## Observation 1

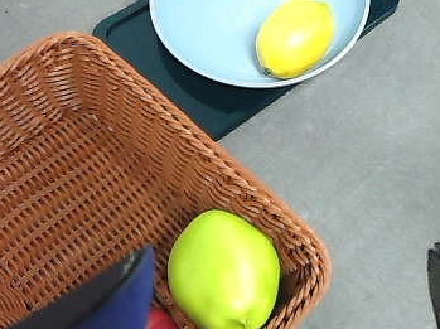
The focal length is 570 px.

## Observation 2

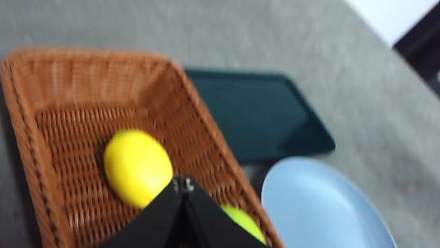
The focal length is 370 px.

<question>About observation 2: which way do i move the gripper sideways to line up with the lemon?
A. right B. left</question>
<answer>B</answer>
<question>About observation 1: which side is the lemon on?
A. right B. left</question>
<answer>A</answer>
